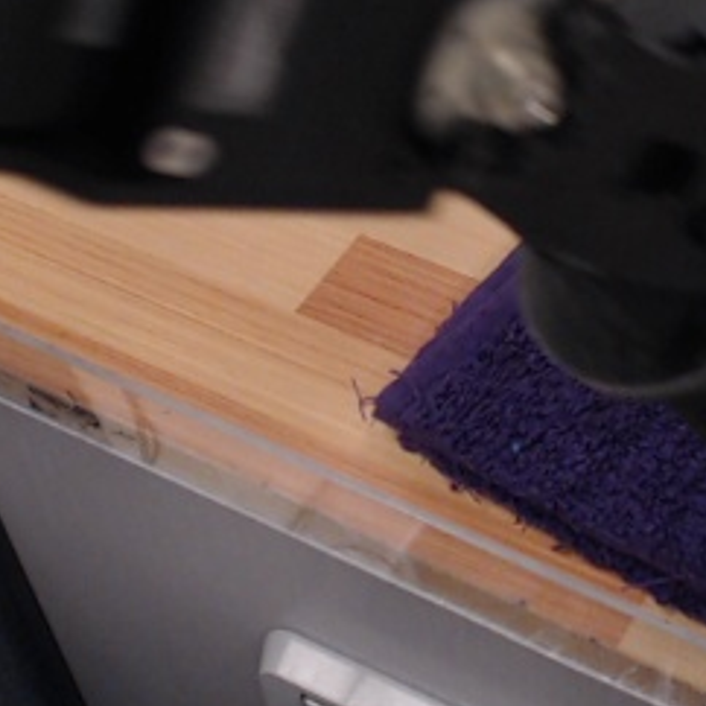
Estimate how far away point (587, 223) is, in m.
0.185
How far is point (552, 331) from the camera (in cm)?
23.3
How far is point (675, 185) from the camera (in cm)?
20.4
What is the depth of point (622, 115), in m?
0.179
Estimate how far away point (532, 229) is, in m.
0.180
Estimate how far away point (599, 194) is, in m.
0.183
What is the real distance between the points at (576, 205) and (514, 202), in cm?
0.9
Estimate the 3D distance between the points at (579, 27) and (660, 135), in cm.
2.1
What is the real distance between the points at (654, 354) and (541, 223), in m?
0.048
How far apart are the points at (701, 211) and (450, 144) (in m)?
0.038
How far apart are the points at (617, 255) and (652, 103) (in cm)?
1.9
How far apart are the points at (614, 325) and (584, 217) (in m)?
0.048
